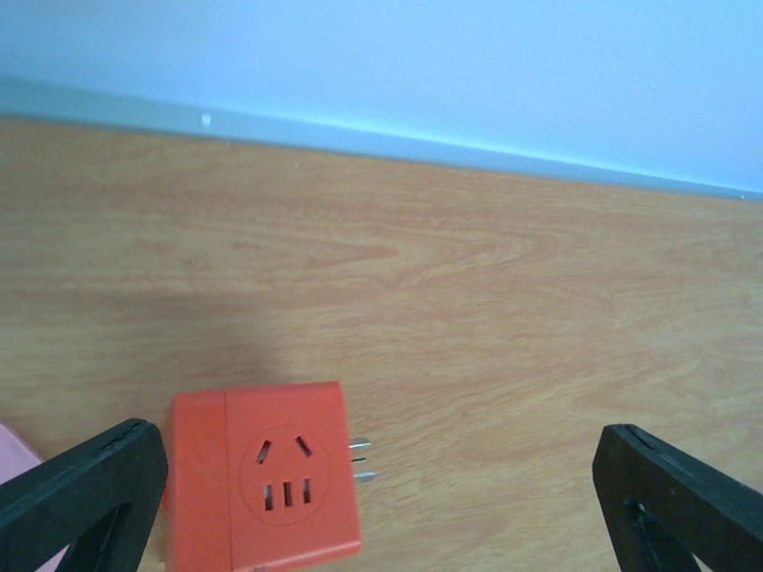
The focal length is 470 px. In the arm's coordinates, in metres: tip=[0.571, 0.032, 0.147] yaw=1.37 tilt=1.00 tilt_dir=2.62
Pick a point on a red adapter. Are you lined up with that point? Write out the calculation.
Red adapter: pixel (262, 489)
Spot straight below the gripper: (285, 473)
Gap right in the picture: about -0.007 m
Gap up in the picture: about -0.006 m
Picture right, in the arm's axes = (cos(yaw), sin(yaw)) = (cos(1.37), sin(1.37)) = (0.199, 0.980)
Picture up, in the arm's axes = (-sin(yaw), cos(yaw)) = (-0.980, 0.199)
Move = gap right * picture right + gap up * picture up = -0.007 * (0.199, 0.980) + (-0.006) * (-0.980, 0.199) = (0.004, -0.008) m
Target = tip + move = (0.571, 0.032) + (0.004, -0.008) = (0.575, 0.024) m
Distance to move = sqrt(0.004^2 + (-0.008)^2) = 0.009 m
Lined up (within 0.02 m)? 0.009 < 0.02, so yes
